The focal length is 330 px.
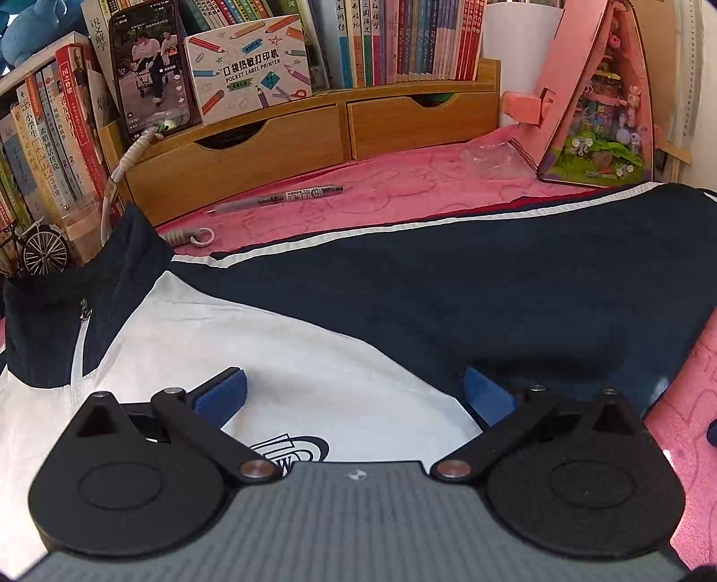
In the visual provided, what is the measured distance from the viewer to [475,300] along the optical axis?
0.173 metres

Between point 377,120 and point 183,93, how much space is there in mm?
216

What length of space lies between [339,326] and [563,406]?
11.2cm

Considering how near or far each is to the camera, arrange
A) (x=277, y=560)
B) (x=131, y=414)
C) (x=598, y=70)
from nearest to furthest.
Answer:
(x=277, y=560), (x=131, y=414), (x=598, y=70)

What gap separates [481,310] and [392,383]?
0.064 meters

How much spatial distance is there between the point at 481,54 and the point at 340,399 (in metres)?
0.503

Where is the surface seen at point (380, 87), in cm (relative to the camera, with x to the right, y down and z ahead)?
(2.6, -23.2, 33.4)

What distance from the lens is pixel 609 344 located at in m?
0.138

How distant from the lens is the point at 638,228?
0.708 feet

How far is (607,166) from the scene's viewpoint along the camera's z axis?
295 mm

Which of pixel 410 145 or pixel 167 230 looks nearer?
pixel 167 230

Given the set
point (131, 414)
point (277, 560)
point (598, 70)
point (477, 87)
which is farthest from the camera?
point (477, 87)

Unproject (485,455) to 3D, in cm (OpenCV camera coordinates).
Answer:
(2.7, 3.6, 6.2)

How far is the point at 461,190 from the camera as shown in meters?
0.306

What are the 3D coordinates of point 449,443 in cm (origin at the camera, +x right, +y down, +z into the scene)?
(3.6, 6.0, 11.9)

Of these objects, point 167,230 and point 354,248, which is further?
point 167,230

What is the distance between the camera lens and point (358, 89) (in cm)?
32.5

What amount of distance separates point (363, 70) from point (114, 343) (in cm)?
36.4

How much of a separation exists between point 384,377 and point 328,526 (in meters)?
0.102

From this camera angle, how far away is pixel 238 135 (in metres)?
0.296

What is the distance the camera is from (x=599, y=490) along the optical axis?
0.139ft

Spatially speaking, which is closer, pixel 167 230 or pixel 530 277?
pixel 530 277

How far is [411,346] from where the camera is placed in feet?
0.511
